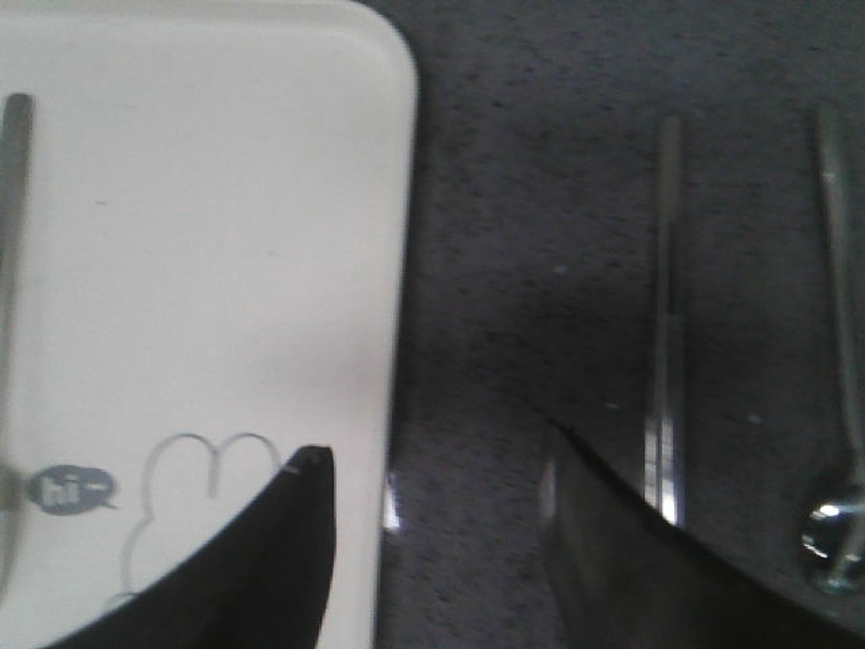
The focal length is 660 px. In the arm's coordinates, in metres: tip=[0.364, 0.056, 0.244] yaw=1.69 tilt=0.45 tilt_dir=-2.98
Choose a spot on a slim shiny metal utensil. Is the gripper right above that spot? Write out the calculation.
Slim shiny metal utensil: pixel (665, 422)
Where the gripper would land: (449, 427)
Gap right in the picture ≈ 0.080 m
Gap up in the picture ≈ 0.001 m
Picture right, in the arm's axes = (cos(yaw), sin(yaw)) = (cos(1.69), sin(1.69)) = (-0.119, 0.993)
Picture up, in the arm's axes = (-sin(yaw), cos(yaw)) = (-0.993, -0.119)
Move = gap right · picture right + gap up · picture up = 0.080 · (-0.119, 0.993) + 0.001 · (-0.993, -0.119) = (-0.011, 0.079) m
Goal = tip + move = (0.364, 0.056) + (-0.011, 0.079) = (0.353, 0.135) m
Distance to move = √((-0.011)² + 0.079²) = 0.080 m
Lined up (within 0.02 m)? 0.080 ≥ 0.02, so no
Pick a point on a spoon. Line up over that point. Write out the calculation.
Spoon: pixel (833, 530)
Where the gripper would land: (449, 427)
Gap right in the picture ≈ 0.139 m
Gap up in the picture ≈ -0.040 m
Picture right, in the arm's axes = (cos(yaw), sin(yaw)) = (cos(1.69), sin(1.69)) = (-0.119, 0.993)
Picture up, in the arm's axes = (-sin(yaw), cos(yaw)) = (-0.993, -0.119)
Move = gap right · picture right + gap up · picture up = 0.139 · (-0.119, 0.993) + (-0.040) · (-0.993, -0.119) = (0.023, 0.143) m
Goal = tip + move = (0.364, 0.056) + (0.023, 0.143) = (0.387, 0.199) m
Distance to move = √(0.023² + 0.143²) = 0.145 m
Lined up to begin with (within 0.02 m)? 0.145 ≥ 0.02, so no
